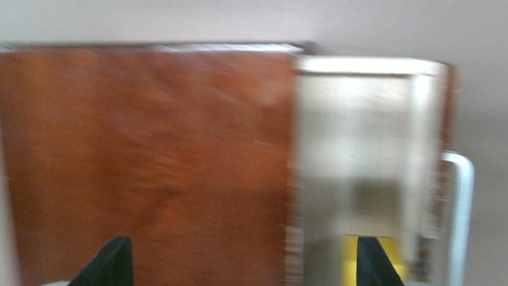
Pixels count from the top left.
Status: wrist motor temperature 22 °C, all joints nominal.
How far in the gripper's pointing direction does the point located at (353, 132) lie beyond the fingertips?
about 8.7 in
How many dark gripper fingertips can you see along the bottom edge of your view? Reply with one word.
Two
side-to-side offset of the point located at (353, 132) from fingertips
right: 3.8 in
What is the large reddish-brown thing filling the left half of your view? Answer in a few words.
A flat, reddish-brown wooden panel
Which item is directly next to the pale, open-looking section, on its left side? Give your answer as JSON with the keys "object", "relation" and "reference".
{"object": "brown panel", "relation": "next to", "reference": "pale section"}
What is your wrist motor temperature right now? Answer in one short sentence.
My wrist motor temperature is 22 °C.
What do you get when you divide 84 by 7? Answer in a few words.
It's 12
